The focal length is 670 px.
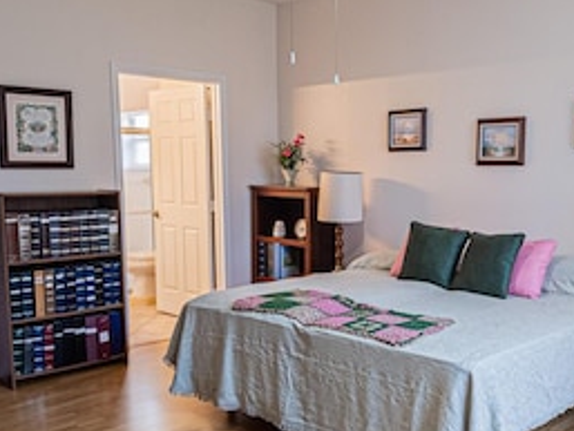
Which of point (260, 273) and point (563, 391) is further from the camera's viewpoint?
point (260, 273)

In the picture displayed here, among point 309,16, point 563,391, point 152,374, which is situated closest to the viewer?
point 563,391

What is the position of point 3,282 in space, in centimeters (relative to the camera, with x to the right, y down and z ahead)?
(-172, 42, 430)

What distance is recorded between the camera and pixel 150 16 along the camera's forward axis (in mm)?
5078

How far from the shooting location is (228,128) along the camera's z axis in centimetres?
561

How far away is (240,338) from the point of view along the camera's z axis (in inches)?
133

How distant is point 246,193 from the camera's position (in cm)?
578

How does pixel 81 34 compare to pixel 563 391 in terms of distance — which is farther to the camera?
pixel 81 34

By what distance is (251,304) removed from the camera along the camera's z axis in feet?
11.3

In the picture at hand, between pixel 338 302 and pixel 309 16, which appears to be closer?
pixel 338 302

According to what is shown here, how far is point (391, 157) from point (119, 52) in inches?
82.5

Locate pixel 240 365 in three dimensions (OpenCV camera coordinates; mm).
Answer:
(-223, 757, 3379)

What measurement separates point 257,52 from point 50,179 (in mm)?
2054

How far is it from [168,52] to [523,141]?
8.86 ft

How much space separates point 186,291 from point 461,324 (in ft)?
11.6

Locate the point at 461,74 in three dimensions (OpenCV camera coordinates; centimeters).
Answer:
(120, -96, 451)

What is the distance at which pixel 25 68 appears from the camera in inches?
179

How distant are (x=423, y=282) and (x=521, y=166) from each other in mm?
1006

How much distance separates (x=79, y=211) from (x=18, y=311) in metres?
0.78

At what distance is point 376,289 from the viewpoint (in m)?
3.86

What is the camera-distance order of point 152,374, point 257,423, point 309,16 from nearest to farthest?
1. point 257,423
2. point 152,374
3. point 309,16

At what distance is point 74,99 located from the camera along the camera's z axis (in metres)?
4.77

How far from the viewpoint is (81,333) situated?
15.2ft
